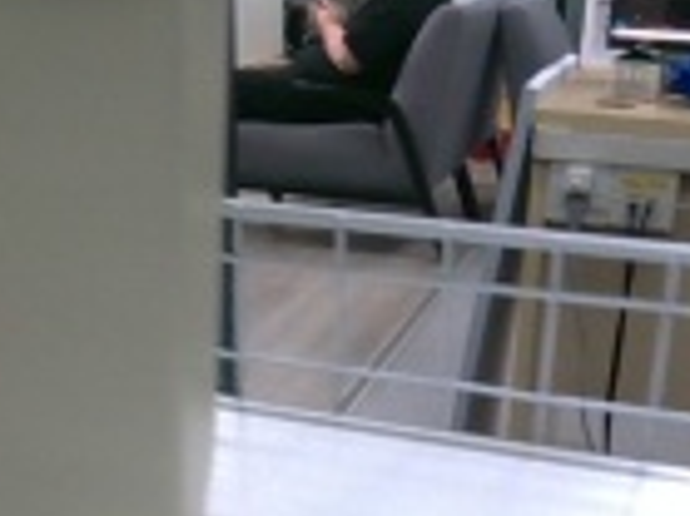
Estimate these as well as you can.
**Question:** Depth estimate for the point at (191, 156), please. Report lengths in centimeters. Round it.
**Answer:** ~16 centimeters

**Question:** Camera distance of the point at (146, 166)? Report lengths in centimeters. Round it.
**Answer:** ~15 centimeters

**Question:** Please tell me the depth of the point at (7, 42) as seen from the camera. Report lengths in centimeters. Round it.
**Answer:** ~14 centimeters

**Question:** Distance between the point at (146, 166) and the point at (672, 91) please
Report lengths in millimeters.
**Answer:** ~1567 millimeters

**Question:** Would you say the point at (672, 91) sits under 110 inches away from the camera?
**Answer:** yes

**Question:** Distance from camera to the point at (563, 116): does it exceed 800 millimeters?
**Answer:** yes

